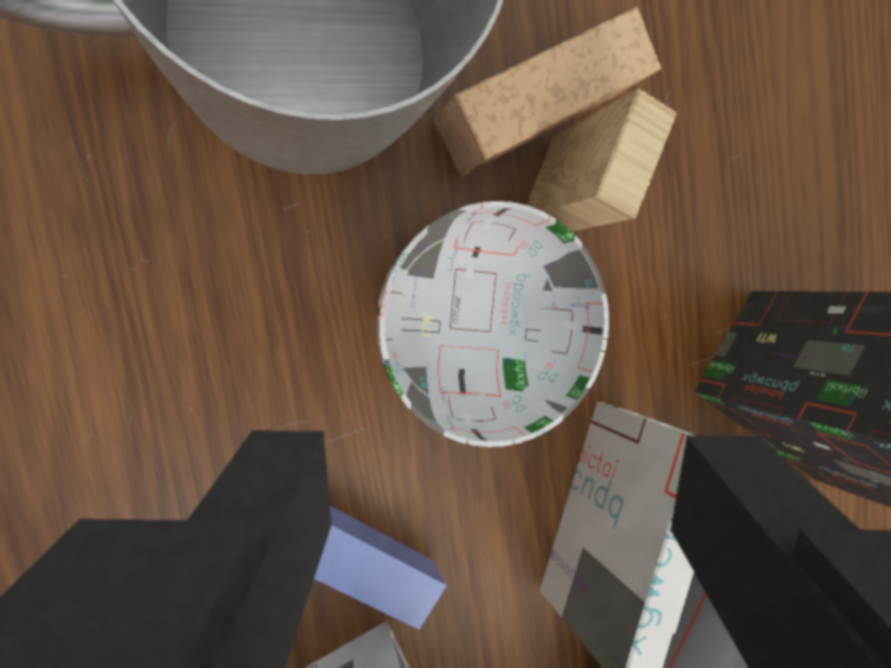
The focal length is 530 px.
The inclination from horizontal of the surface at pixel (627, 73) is 1°.
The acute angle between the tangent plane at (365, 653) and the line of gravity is 0°.
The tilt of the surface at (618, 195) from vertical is 89°.
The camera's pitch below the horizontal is 73°.
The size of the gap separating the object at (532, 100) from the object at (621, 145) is 3 mm.
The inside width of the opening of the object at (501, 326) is 78 mm.
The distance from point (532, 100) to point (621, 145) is 38 mm.
